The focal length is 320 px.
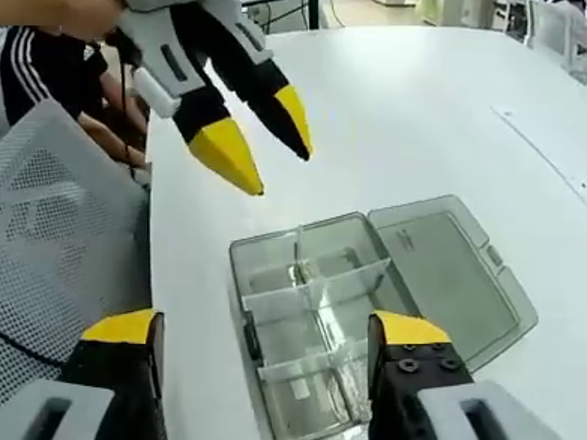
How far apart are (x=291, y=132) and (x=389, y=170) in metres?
0.206

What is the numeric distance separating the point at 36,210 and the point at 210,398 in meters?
0.204

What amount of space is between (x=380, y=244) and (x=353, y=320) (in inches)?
2.62

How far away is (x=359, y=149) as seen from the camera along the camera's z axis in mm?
397

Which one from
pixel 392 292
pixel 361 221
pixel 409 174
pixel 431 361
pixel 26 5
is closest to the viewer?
pixel 431 361

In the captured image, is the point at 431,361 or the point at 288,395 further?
the point at 288,395

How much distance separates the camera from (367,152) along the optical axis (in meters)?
0.391

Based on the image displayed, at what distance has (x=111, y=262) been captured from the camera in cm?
27.1

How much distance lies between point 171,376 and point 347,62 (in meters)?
0.608

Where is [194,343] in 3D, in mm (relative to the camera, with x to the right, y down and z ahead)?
(-77, 103, 239)

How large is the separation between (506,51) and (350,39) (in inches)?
21.38

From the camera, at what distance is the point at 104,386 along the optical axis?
61 millimetres

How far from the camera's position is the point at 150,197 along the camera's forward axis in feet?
1.148

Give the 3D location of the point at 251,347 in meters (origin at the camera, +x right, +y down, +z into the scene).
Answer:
(-0.026, 0.086, 0.201)

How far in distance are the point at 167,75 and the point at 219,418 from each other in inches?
9.13

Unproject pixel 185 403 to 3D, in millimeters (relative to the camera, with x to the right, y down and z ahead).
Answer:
(-76, 144, 205)

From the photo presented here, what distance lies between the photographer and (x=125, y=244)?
0.971 ft

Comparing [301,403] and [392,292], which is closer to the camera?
[301,403]

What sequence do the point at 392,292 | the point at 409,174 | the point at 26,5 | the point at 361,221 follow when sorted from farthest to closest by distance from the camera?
the point at 409,174 → the point at 361,221 → the point at 392,292 → the point at 26,5

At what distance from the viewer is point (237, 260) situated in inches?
10.11

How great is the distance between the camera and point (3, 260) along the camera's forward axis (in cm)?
15.7

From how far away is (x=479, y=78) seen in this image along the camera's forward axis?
560mm

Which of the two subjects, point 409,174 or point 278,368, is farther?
point 409,174
